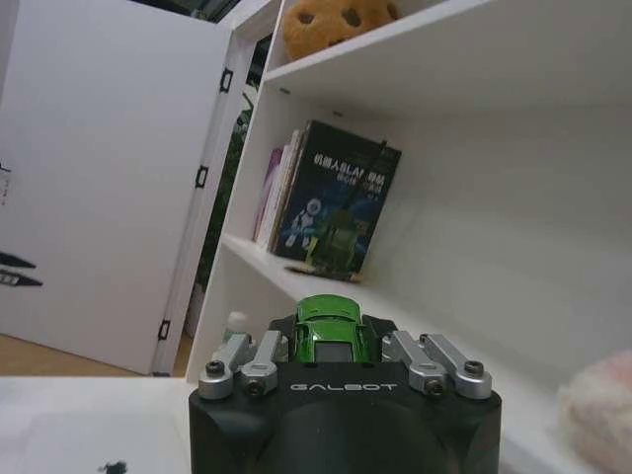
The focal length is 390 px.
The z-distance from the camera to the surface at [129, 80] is 212 cm.
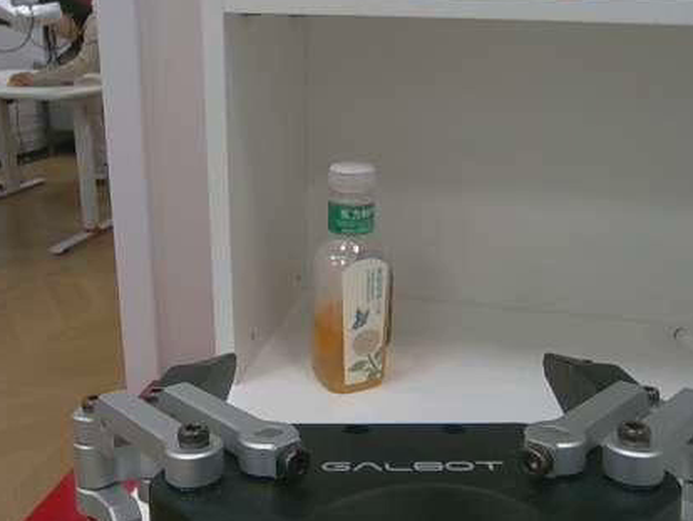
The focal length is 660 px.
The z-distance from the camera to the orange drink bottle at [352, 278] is 56 cm.
